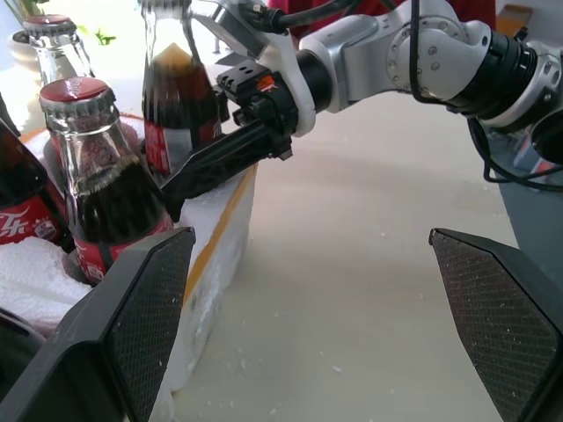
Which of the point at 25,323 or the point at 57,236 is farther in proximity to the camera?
the point at 57,236

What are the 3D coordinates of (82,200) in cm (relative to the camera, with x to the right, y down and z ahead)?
(-9.3, -0.6, 16.0)

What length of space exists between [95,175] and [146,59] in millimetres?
80

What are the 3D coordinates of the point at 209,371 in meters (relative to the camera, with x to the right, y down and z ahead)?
(-0.049, 0.109, 0.238)

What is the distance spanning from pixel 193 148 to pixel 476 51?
198mm

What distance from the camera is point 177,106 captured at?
0.668 ft

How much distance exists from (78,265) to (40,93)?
0.092 metres

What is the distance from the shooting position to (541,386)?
0.199 ft

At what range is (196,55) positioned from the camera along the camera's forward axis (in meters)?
0.198

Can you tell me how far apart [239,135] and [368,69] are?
0.348 feet

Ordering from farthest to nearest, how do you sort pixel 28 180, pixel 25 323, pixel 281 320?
pixel 281 320 → pixel 28 180 → pixel 25 323

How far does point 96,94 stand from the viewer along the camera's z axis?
0.143 metres

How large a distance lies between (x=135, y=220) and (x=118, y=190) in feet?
0.058

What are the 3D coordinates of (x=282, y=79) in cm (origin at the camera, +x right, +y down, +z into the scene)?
(0.1, -8.6, 22.4)

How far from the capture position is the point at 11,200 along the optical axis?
185 mm

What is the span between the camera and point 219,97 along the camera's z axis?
0.765 ft

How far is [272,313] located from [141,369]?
0.702 ft

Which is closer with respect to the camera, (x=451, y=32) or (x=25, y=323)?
(x=25, y=323)

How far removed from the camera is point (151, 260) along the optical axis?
74 millimetres

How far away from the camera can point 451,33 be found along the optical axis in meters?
0.227

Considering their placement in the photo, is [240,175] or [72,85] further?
[240,175]

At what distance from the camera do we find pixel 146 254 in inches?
2.95

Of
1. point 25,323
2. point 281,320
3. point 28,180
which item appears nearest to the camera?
point 25,323
